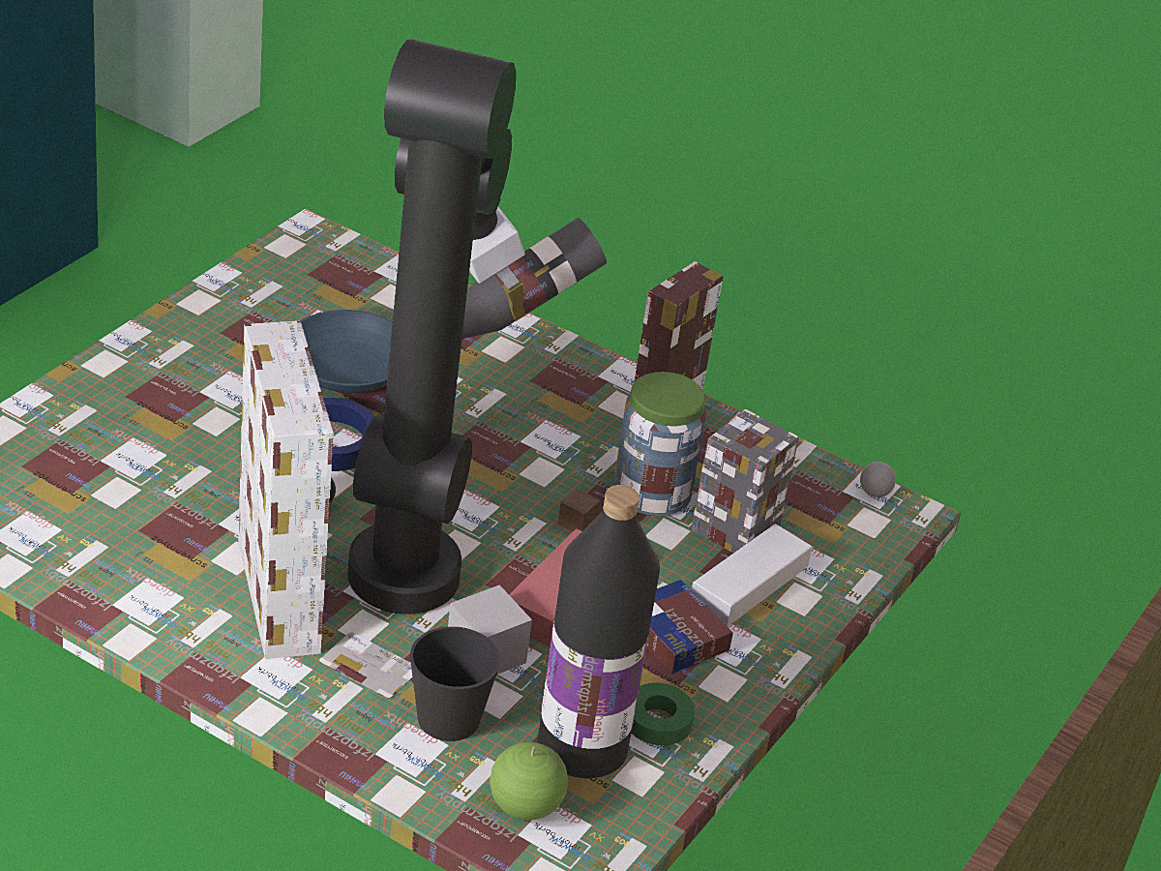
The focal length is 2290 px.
distance camera the bowl located at (x=348, y=349)
Options: 1.90 metres | 2.67 metres
Answer:
2.67 metres
Does pixel (x=1101, y=105) appear closer to the camera than the block located at (x=752, y=573) in this picture?
Options: No | Yes
Answer:
No
How far is the box located at (x=743, y=480) from where the picture was taken?
Options: 1.53 metres | 2.40 metres | 3.76 metres
Answer:
2.40 metres
distance from camera to pixel (x=713, y=279)?
Options: 5.47 metres | 2.54 metres | 11.75 metres | 1.18 metres
Answer:
2.54 metres
Pixel (x=821, y=433) further away than pixel (x=681, y=149)?
Options: Yes | No
Answer:
No
Determine whether pixel (x=552, y=302) is located at a distance greater than 2 metres from the camera.
Options: Yes | No
Answer:
Yes
the camera and pixel (x=757, y=471) less than 4 metres apart?
Options: Yes | No
Answer:
Yes
the depth at pixel (x=432, y=665)?
Options: 3.25 metres | 1.50 metres | 2.21 metres
Answer:
2.21 metres
